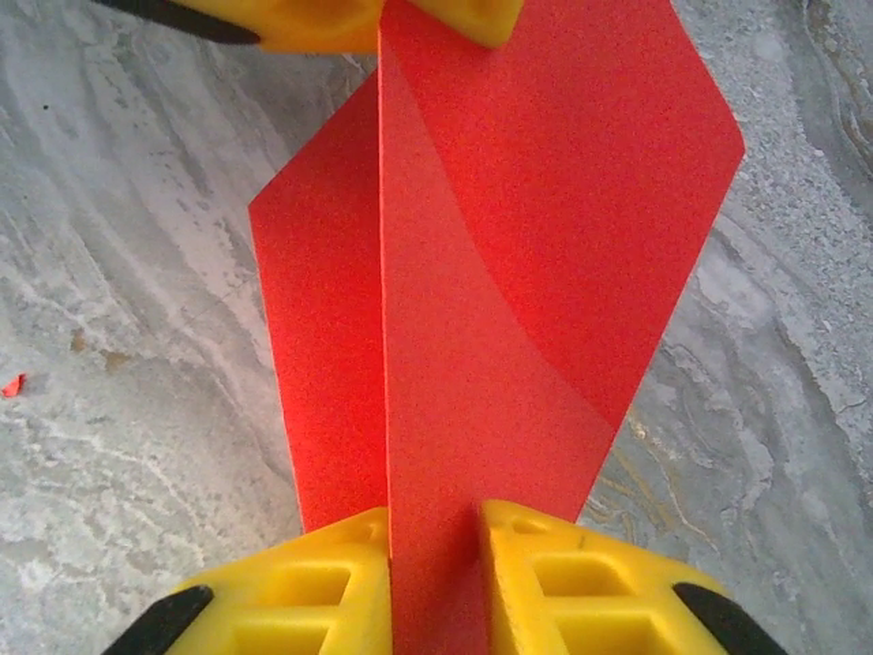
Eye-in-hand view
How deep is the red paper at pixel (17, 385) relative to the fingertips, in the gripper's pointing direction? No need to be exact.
15 mm
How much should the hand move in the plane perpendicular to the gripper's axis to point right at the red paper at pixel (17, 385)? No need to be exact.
Left 79 mm, then up 21 mm
